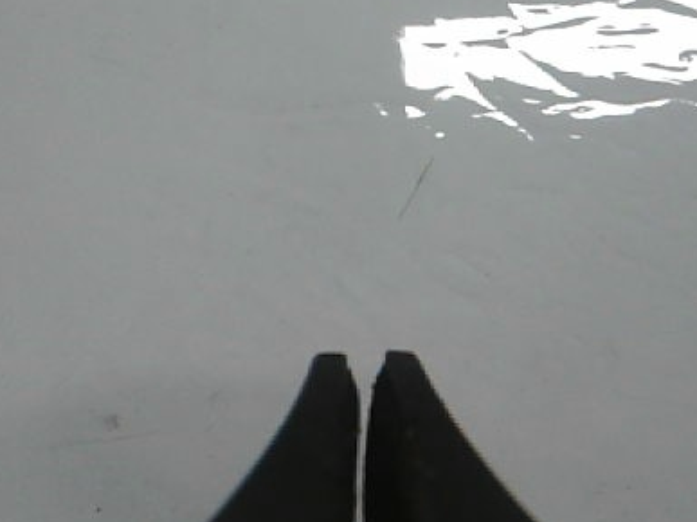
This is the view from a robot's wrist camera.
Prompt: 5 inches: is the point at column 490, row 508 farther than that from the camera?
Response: Nope

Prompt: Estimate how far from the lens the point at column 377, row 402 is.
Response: About 4.1 inches

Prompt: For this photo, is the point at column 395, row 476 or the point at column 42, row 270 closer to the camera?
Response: The point at column 395, row 476

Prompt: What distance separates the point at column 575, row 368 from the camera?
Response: About 8.0 inches

